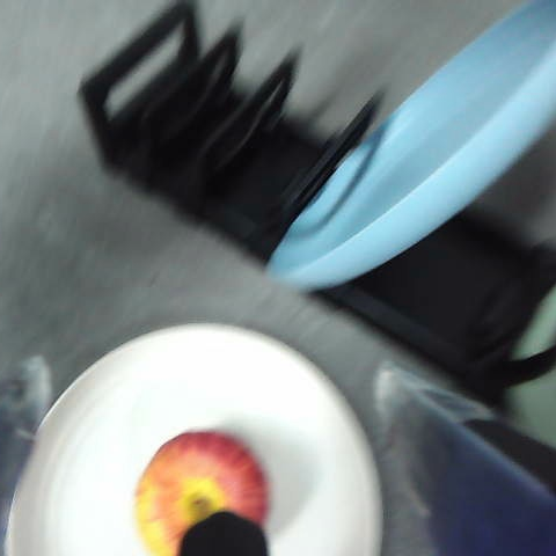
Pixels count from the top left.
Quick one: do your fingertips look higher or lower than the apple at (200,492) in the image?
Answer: Higher
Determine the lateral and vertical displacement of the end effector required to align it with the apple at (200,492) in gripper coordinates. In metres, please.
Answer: Left 0.007 metres, down 0.112 metres
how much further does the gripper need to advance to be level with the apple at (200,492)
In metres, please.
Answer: Roughly 0.078 metres
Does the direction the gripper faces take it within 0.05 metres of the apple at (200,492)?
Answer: No
